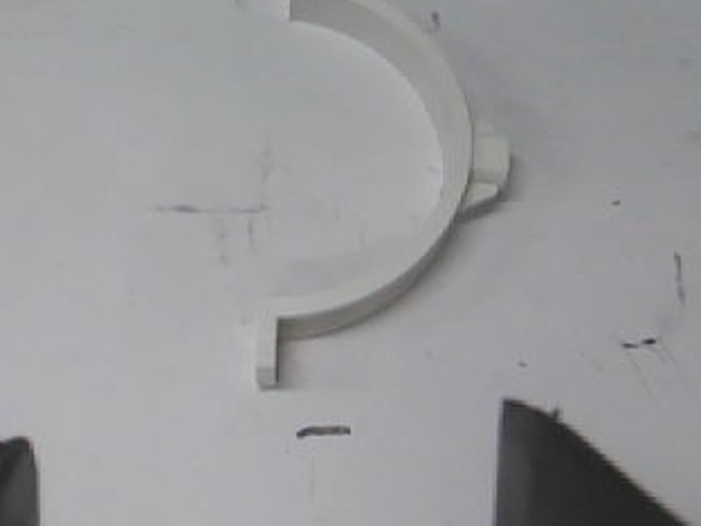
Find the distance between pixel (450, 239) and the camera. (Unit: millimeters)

Roughly 351 mm.

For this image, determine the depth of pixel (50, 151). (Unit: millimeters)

I'd say 351 mm.

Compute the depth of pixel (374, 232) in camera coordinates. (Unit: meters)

I'd estimate 0.350 m.

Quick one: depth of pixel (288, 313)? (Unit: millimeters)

It's 315 mm away.

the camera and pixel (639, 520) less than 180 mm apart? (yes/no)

Yes.

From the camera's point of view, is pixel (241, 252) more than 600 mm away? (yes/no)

No.

